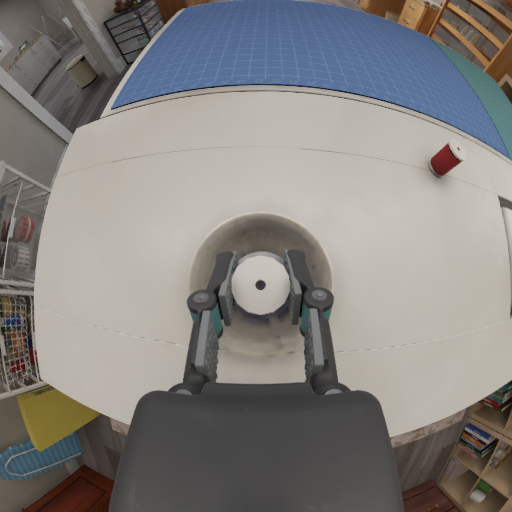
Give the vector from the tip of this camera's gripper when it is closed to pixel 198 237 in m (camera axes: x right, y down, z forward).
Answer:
(-0.062, -0.033, 0.081)

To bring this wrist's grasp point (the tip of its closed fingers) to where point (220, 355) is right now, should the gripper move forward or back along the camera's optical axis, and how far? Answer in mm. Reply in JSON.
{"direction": "forward", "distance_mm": 61}

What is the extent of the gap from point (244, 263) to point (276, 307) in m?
0.030

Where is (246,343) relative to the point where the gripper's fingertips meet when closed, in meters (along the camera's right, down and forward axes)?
(-0.011, 0.055, 0.027)

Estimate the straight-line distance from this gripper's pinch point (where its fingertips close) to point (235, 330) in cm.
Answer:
7.0

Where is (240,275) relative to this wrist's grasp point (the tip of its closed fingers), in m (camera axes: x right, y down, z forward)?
(-0.012, -0.003, -0.015)

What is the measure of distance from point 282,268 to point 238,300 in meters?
0.030

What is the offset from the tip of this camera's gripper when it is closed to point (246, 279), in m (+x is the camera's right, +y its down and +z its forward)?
(-0.008, -0.001, -0.015)

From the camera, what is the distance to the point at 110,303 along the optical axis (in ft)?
0.689

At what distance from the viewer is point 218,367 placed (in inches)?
7.67

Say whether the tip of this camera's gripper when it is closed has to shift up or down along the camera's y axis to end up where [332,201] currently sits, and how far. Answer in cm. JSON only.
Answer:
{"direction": "up", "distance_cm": 7.2}

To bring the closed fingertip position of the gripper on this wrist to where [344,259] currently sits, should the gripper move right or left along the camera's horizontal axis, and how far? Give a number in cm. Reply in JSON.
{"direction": "right", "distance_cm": 8.5}

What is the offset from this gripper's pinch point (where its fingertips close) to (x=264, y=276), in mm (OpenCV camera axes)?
(2, -3, -16)

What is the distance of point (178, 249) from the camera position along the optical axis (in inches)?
8.49

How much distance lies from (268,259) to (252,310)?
3.0cm

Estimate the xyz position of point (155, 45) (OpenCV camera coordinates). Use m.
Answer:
(-0.233, -0.488, 0.297)

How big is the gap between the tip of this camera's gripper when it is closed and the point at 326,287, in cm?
5.6

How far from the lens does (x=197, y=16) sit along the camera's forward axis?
0.321 m

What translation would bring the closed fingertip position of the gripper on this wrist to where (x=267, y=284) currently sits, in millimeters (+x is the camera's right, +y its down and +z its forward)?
(3, 2, -16)

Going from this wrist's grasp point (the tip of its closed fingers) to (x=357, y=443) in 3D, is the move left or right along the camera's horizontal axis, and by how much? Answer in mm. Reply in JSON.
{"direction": "right", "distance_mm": 20}
